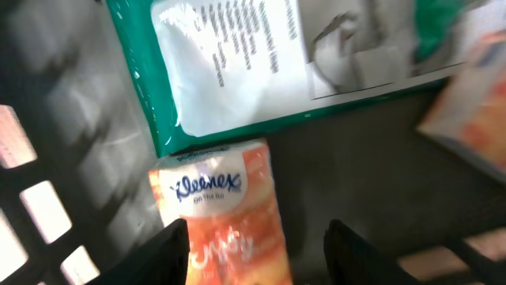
Input: relative to the orange Kleenex tissue pack at pixel 217,207, is the green-edged wipes pack at pixel 261,63 down or up in the photo
Output: up
Input: If the goal is to move the gripper away from the orange Kleenex tissue pack at pixel 217,207, is the correct sideways direction left or right?
Output: right
Input: Would the fingertips overshoot the green-edged wipes pack at pixel 261,63 if the gripper advanced 3 cm?
Output: no
